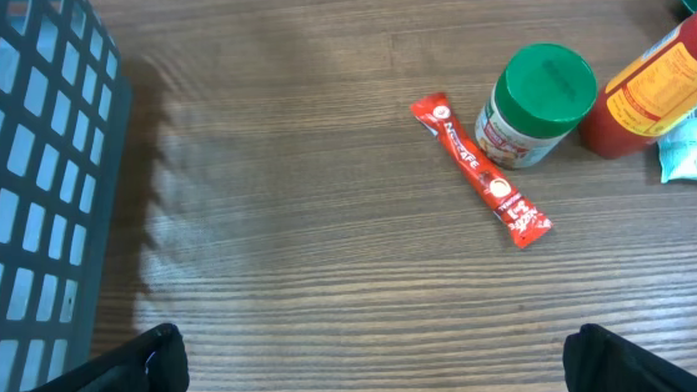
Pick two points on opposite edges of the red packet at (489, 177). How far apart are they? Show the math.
True span: about 15.0 cm
Edges: (425, 98), (537, 237)
Apparent span = sqrt((537 - 425)^2 + (237 - 98)^2) = 179 px
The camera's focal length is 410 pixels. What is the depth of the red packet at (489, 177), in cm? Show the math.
Depth = focal length * true span / apparent span = 410 * 15.0 / 179 = 34.4 cm
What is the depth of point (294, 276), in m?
0.318
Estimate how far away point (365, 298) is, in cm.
31.4
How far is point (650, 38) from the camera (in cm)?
40.0
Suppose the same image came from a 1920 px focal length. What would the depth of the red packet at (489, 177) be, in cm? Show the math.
Depth = focal length * true span / apparent span = 1920 * 15.0 / 179 = 160.9 cm
